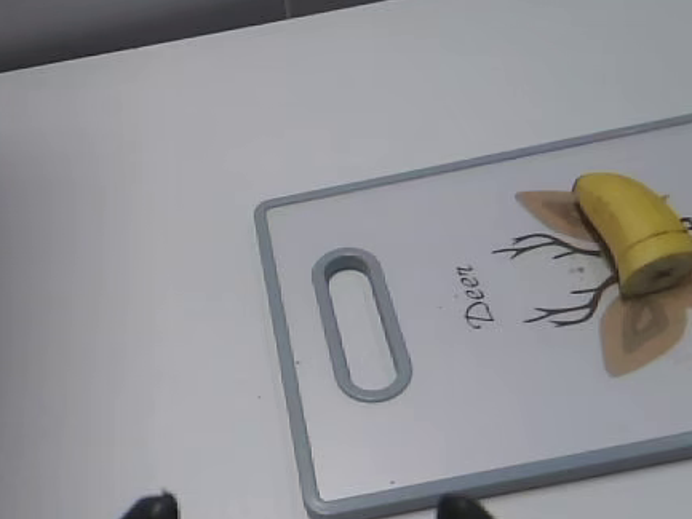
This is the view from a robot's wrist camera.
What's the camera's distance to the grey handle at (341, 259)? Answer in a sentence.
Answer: From where the picture was taken, the grey handle at (341, 259) is about 449 mm away.
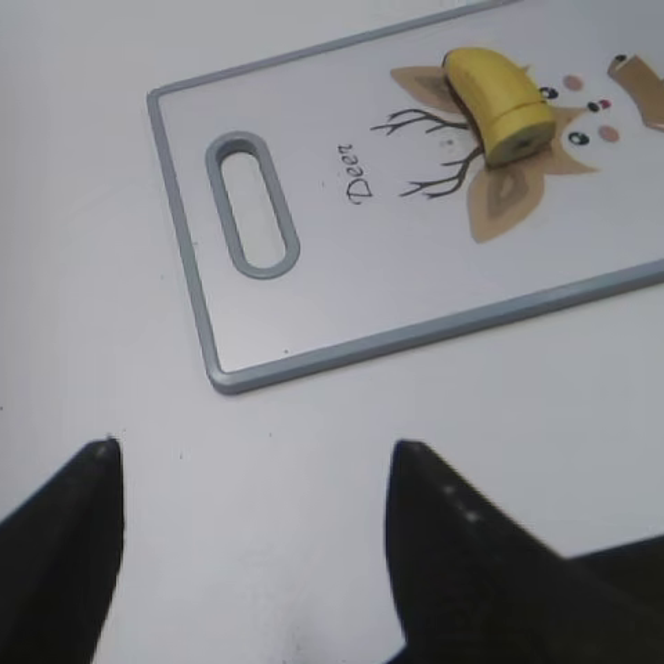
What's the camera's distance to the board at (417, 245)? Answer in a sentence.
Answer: From where the picture was taken, the board at (417, 245) is about 366 mm away.
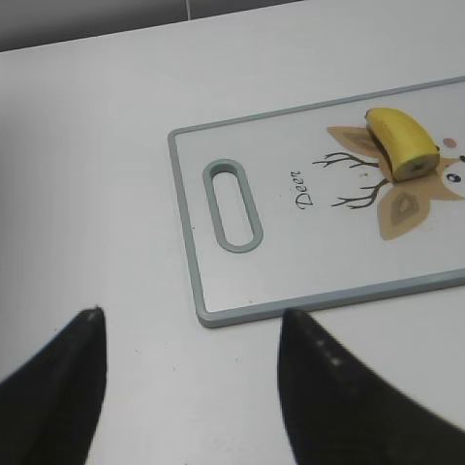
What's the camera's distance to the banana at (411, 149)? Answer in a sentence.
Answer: From where the picture was taken, the banana at (411, 149) is about 395 mm away.
